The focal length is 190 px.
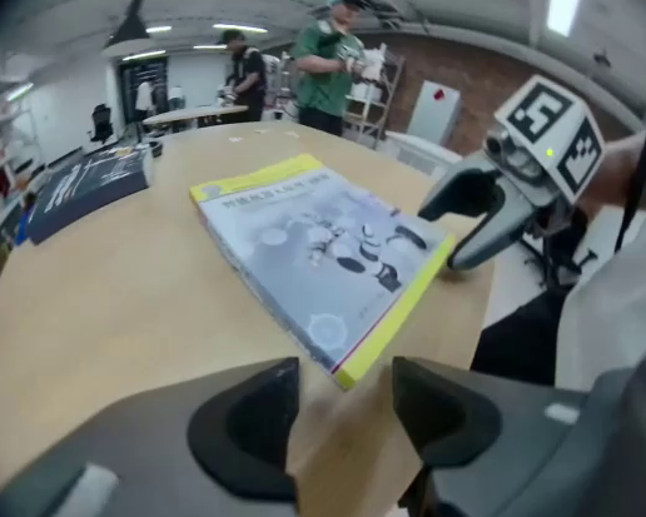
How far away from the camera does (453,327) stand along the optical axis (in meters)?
0.124

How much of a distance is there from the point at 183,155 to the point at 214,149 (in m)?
0.066

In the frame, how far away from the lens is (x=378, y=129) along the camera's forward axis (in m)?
3.004

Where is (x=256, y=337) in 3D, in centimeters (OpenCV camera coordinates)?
(-4.0, 4.6, 10.4)

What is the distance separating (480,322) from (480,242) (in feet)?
0.240

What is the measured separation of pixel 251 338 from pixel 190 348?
0.036 meters

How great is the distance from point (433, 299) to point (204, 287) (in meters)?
0.178

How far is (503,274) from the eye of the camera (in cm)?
144.3

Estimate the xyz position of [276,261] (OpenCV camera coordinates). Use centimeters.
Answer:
(-3.1, 0.2, 12.5)

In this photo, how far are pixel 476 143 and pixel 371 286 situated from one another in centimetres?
339.1

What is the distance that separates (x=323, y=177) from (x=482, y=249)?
19.4 cm

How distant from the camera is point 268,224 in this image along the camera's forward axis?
0.152 m

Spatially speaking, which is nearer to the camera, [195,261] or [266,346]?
[266,346]

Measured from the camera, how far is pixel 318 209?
178 millimetres

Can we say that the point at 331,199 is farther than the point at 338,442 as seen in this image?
Yes

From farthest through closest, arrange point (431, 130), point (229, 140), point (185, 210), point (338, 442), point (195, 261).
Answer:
point (431, 130) → point (229, 140) → point (185, 210) → point (195, 261) → point (338, 442)

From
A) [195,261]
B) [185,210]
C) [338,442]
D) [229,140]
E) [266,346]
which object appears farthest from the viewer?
[229,140]

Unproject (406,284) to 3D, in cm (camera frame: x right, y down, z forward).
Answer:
(6.2, 2.0, 13.1)

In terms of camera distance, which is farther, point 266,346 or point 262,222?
point 262,222

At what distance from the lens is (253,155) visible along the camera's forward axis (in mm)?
336

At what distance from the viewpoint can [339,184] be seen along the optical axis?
8.81 inches

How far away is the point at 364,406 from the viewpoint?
8.2 centimetres

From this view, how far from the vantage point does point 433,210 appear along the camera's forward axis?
0.186 meters
